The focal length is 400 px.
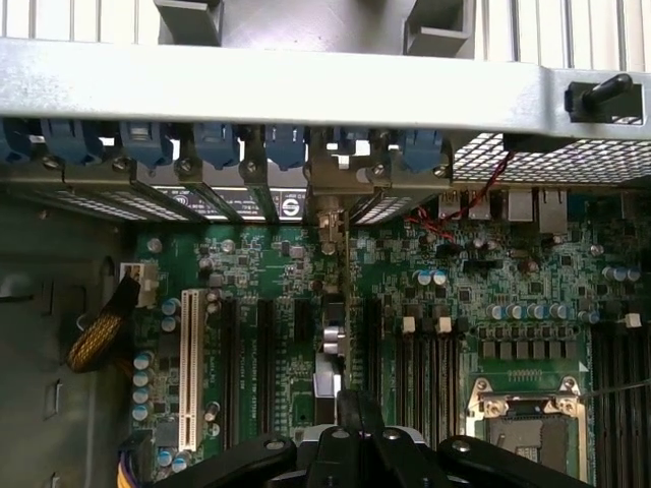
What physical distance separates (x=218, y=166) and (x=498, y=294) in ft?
0.633

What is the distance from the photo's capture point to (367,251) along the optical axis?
0.240 meters

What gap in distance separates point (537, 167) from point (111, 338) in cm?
19.9

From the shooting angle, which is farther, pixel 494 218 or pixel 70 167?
pixel 494 218

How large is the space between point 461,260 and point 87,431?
0.219 m

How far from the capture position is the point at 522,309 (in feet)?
0.796

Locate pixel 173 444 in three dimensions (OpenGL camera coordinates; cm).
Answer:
(-8.3, -10.8, -21.8)

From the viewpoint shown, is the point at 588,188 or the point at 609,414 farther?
the point at 609,414

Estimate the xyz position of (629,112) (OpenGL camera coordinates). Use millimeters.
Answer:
(72, 32, -93)

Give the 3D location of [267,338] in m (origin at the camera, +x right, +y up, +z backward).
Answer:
(-0.033, -0.051, -0.230)

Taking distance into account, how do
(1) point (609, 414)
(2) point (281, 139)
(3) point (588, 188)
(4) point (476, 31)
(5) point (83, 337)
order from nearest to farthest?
1. (2) point (281, 139)
2. (5) point (83, 337)
3. (3) point (588, 188)
4. (1) point (609, 414)
5. (4) point (476, 31)

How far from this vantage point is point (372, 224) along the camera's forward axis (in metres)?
0.235

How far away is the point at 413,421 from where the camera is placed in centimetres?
23.3

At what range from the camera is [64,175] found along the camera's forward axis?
12.2 cm

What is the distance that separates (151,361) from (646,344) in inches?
11.70

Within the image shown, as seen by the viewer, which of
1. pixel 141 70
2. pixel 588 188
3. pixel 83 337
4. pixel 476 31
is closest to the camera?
pixel 141 70

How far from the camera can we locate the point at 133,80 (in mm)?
83

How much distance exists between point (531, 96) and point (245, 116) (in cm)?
6.5

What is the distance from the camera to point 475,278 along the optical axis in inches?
9.57

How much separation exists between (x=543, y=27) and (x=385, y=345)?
25.4 cm

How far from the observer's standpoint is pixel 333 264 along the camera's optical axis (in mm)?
237

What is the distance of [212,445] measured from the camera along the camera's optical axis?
22.4cm

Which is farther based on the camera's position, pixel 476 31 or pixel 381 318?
pixel 476 31
